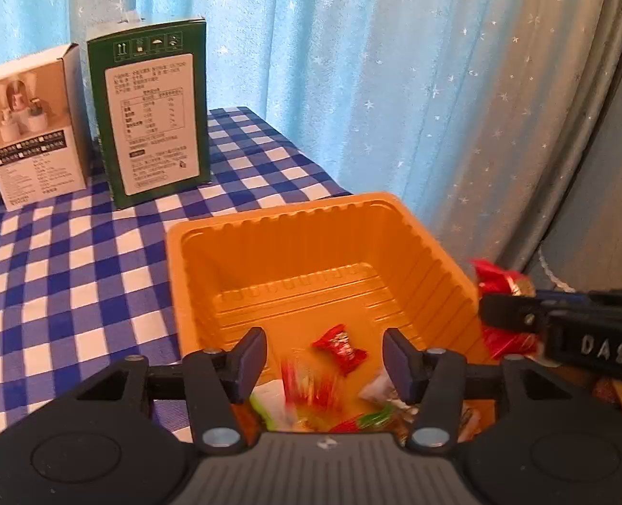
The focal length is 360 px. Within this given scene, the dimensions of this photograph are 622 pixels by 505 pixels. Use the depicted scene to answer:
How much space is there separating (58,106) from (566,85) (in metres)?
1.115

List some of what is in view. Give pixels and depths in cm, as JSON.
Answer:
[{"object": "blurred red wrapper", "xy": [307, 383], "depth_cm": 25.2}, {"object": "checked cloth", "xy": [63, 280], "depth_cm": 29.4}, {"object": "white box", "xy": [30, 124], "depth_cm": 31.8}, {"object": "taller green box", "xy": [156, 113], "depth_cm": 33.6}]

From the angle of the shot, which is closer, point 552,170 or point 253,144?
point 253,144

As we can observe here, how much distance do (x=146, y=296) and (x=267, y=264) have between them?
11.6cm

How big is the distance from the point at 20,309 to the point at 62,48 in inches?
12.81

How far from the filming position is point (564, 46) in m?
0.663

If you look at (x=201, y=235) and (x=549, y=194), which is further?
(x=549, y=194)

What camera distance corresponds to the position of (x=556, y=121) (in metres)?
0.798

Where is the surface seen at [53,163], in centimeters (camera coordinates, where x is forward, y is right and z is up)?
(36.5, -33.3, 11.2)

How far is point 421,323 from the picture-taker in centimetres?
29.5

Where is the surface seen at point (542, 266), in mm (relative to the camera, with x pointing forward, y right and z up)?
(1020, 773, -48)

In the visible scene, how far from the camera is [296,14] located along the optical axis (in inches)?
23.85

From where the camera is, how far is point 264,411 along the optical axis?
203mm

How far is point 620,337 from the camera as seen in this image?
0.258ft

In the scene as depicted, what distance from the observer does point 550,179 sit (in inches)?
36.97

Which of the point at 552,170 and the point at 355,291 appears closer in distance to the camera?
the point at 355,291

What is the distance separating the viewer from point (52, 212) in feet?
1.193

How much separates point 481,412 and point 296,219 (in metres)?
0.220
